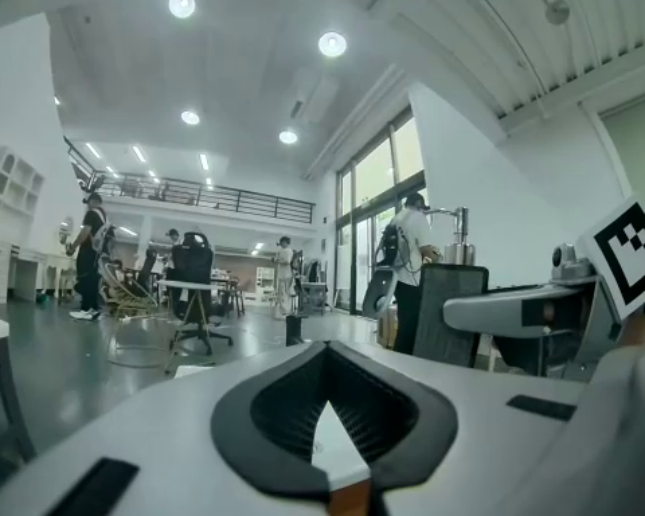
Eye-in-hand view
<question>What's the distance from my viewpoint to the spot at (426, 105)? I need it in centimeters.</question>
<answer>268.6 cm</answer>
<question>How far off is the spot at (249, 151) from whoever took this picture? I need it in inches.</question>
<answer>236.2 in</answer>
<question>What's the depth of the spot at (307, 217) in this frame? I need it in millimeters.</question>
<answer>6753 mm</answer>
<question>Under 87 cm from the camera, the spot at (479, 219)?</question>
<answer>no</answer>
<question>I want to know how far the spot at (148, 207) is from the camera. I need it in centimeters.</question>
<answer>450.5 cm</answer>
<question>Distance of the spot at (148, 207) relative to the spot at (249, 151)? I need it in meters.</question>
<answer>3.577 m</answer>
